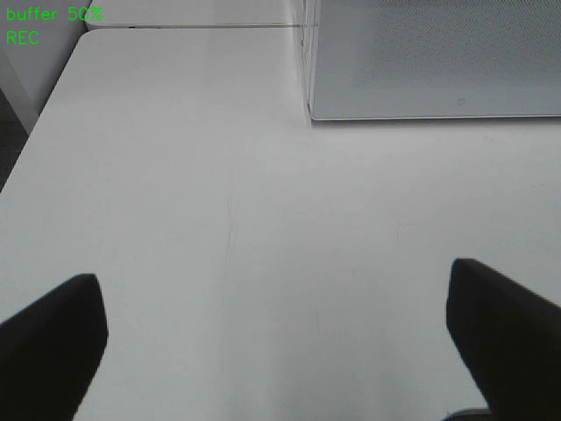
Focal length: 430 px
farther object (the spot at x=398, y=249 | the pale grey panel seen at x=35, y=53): The pale grey panel seen at x=35, y=53
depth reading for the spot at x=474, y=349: 10.9 centimetres
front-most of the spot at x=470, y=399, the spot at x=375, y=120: The spot at x=470, y=399
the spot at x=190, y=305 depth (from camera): 39.6 centimetres
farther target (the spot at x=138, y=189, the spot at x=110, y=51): The spot at x=110, y=51
